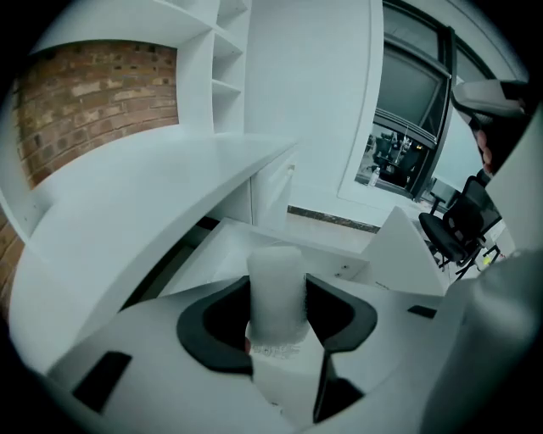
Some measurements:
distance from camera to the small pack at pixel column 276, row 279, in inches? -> 3.0
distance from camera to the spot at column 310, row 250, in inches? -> 8.8
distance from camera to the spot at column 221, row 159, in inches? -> 7.3
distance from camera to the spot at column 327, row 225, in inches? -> 44.8
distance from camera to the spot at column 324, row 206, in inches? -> 44.3
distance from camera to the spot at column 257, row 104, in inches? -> 30.1
